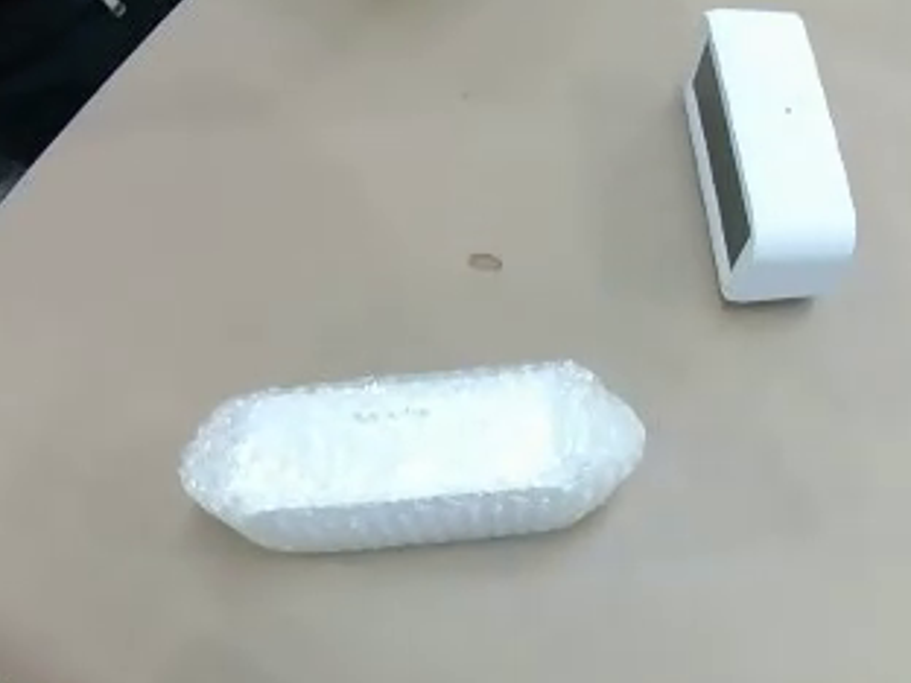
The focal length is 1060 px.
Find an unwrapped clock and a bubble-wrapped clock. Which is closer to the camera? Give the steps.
Unwrapped clock: pixel (772, 150), depth ~ 44.2 cm
Bubble-wrapped clock: pixel (416, 459), depth ~ 39.5 cm
Depths: 39.5 < 44.2
Closer: bubble-wrapped clock
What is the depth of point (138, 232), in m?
0.510
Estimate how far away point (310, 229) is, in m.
0.510
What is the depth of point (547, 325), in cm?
49.4
